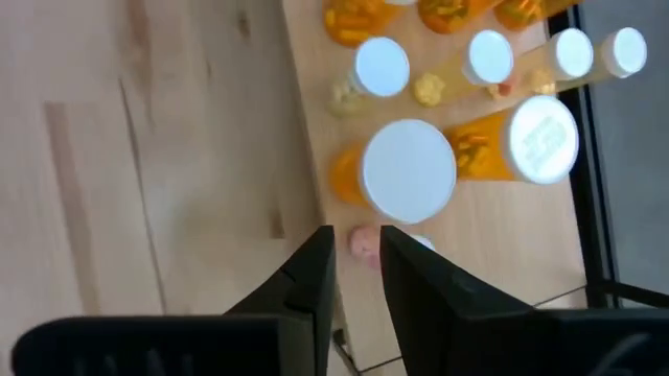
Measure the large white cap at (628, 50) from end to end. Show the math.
Actual span: about 2.6 cm
Opposite edges: (604, 63), (645, 42)
Span in the image = sqrt((645 - 604)^2 + (63 - 42)^2) = 46 px
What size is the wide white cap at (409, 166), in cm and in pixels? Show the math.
Actual span: about 4.4 cm
Opposite edges: (388, 216), (429, 124)
Span in the image = sqrt((429 - 388)^2 + (216 - 124)^2) = 101 px
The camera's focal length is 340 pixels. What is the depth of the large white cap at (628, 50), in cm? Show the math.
Distance from the camera = focal length * actual span / span in the image = 340 * 2.6 / 46 = 19.2 cm
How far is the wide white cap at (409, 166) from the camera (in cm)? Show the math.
Distance from the camera = focal length * actual span / span in the image = 340 * 4.4 / 101 = 14.8 cm
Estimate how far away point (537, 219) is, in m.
0.251
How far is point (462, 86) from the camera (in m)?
0.178
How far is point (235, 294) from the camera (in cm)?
23.3
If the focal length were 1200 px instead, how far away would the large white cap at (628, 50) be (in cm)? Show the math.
Distance from the camera = focal length * actual span / span in the image = 1200 * 2.6 / 46 = 67.8 cm
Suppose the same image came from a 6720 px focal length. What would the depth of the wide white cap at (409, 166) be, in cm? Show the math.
Distance from the camera = focal length * actual span / span in the image = 6720 * 4.4 / 101 = 292.8 cm
